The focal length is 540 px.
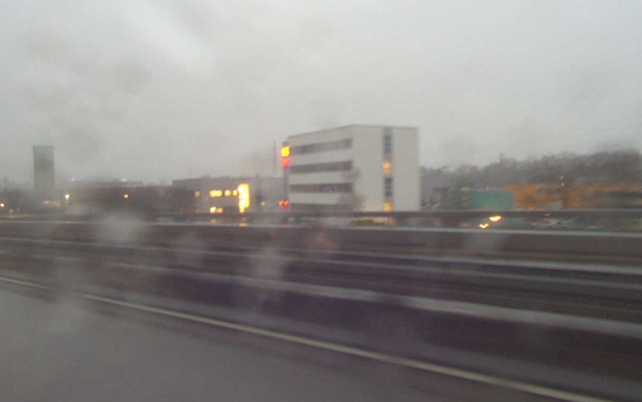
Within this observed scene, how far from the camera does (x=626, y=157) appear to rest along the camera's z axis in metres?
46.6

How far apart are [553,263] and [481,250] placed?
70 cm

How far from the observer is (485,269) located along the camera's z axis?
20.5 feet

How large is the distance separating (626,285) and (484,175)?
1.65m

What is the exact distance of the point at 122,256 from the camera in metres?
9.92

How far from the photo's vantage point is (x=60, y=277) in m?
10.6

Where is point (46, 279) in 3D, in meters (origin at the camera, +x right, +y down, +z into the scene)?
(-5.68, 1.57, 10.89)

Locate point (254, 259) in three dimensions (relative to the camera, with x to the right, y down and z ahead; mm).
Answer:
(-947, 806, 7585)

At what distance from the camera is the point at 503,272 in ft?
20.1

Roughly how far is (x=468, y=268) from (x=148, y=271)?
20.8 feet

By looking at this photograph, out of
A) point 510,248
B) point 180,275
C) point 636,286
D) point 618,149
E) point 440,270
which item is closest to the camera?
point 636,286

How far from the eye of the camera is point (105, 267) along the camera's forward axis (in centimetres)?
1189

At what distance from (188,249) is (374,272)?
479cm

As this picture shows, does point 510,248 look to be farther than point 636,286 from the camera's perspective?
Yes

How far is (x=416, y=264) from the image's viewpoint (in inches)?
268

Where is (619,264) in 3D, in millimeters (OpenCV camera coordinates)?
(2723, 566, 5017)

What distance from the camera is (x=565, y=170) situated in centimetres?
4184

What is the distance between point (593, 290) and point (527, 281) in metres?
0.63

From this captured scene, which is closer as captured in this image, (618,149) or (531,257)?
(531,257)

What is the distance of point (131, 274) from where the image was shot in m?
10.6

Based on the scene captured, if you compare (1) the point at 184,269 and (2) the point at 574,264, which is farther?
(1) the point at 184,269

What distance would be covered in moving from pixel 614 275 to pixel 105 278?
858 centimetres

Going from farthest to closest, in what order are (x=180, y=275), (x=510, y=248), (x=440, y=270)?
(x=180, y=275) > (x=440, y=270) > (x=510, y=248)
